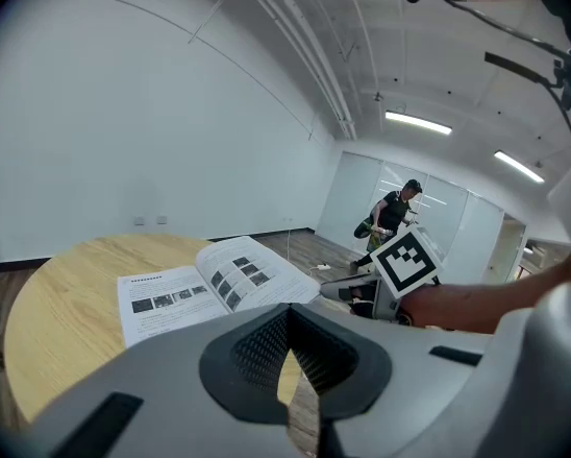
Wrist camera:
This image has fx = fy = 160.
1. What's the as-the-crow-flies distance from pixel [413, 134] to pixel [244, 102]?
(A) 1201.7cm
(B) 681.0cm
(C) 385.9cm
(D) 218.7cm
C
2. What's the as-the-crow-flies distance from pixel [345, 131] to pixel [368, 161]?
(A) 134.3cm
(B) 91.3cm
B
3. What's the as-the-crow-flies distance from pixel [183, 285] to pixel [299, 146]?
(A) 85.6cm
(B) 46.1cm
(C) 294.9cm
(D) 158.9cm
C
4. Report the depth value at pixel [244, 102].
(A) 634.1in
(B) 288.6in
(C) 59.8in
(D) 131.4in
C
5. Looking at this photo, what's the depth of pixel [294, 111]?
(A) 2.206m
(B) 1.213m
A
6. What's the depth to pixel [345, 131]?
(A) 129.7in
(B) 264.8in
A
